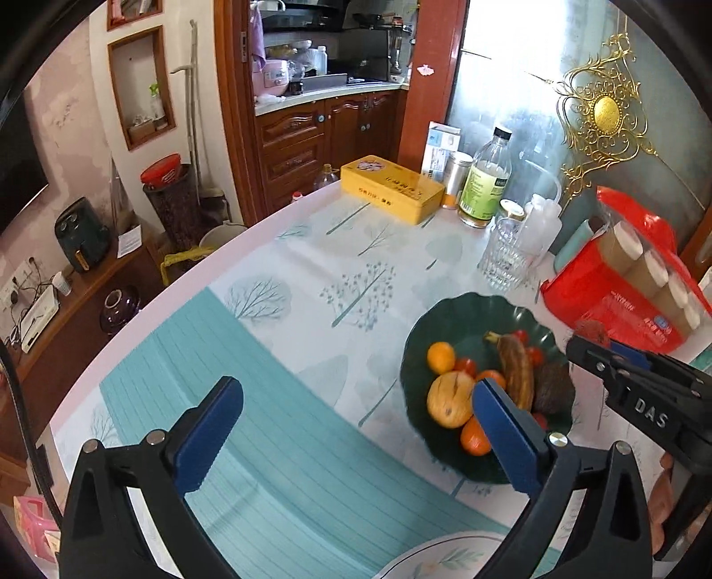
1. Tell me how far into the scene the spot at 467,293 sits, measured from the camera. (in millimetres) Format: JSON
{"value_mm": 339}
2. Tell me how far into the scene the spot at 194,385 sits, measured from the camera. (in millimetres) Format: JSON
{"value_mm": 266}
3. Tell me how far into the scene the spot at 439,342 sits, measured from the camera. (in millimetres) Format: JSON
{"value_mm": 290}
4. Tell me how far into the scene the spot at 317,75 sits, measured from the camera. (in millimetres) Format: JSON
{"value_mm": 1104}
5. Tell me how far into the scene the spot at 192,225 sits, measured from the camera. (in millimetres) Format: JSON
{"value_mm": 1121}
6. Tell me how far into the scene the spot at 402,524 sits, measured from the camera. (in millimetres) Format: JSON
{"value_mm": 198}
